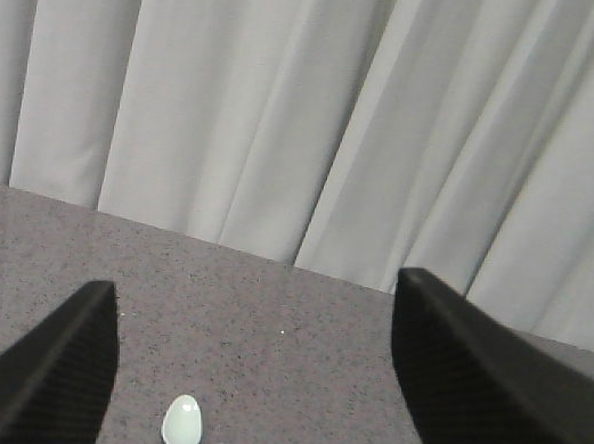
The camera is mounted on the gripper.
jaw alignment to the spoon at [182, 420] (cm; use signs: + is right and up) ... -5.2, -29.8
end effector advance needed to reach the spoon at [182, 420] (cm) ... 26.4
